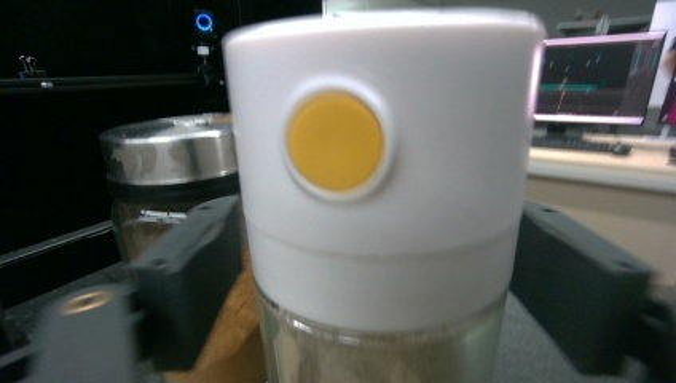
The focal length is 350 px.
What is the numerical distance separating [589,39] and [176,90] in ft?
5.41

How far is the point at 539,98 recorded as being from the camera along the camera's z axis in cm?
157.1

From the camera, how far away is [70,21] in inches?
36.38

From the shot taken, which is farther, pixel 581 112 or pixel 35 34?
pixel 581 112

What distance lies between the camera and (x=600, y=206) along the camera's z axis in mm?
1332

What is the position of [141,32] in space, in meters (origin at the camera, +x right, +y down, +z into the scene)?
(-0.607, -0.490, 1.064)

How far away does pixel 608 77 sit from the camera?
1.45 m

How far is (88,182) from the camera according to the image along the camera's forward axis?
1.03 metres

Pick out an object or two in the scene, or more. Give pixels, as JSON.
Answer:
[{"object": "jar", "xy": [375, 198]}]

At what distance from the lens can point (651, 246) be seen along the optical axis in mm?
1274

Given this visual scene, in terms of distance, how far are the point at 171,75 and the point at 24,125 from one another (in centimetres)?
42.9

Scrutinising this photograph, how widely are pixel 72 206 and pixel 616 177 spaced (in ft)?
5.95

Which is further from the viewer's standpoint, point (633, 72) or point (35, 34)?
point (633, 72)

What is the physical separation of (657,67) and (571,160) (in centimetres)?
53.6

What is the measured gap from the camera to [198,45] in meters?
1.18

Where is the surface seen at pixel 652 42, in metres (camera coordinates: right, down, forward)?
(1.231, -0.582, 1.348)

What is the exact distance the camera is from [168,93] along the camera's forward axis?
118.2 cm
